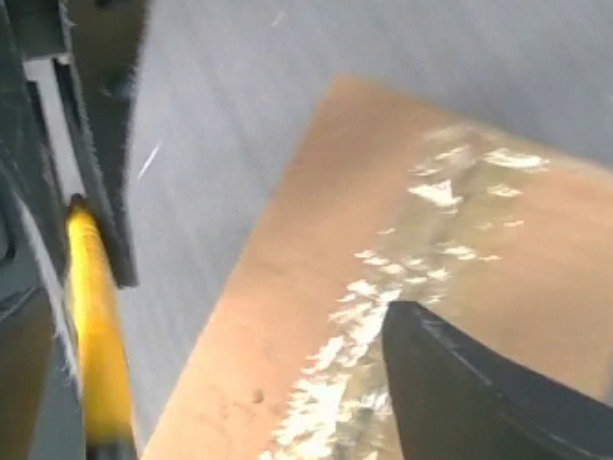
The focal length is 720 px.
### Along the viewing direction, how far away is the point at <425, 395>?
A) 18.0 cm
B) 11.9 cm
B

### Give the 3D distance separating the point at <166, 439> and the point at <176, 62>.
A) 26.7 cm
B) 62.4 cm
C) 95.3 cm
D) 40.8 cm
A

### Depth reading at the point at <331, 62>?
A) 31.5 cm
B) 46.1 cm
B

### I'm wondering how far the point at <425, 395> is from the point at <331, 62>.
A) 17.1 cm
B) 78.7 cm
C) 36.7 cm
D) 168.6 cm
C

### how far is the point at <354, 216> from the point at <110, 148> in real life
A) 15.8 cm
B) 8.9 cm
A

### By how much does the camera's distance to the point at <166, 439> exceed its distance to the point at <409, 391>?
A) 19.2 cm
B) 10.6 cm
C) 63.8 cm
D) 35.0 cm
A

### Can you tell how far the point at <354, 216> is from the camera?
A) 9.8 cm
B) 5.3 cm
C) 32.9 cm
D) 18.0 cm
C

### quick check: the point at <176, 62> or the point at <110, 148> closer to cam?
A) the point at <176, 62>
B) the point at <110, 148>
B

